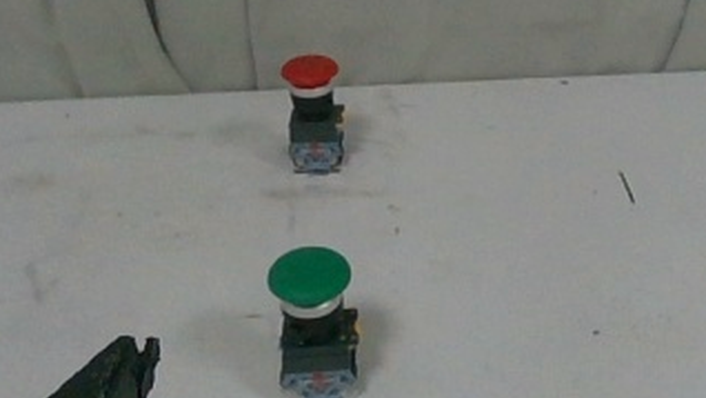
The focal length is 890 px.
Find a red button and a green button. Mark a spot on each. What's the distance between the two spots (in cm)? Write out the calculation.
Red button: at (309, 70), depth: about 58.7 cm
Green button: at (309, 276), depth: about 41.3 cm
Offset across the image: about 11.2 cm
Depth offset = 58.7 - 41.3 = 17.4 cm
Straight-line distance = sqrt(offset across the image^2 + depth offset^2) = sqrt(11.2^2 + 17.4^2) = 20.7 cm
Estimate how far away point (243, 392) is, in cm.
44.8
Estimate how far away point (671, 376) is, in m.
0.450
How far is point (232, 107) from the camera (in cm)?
69.8
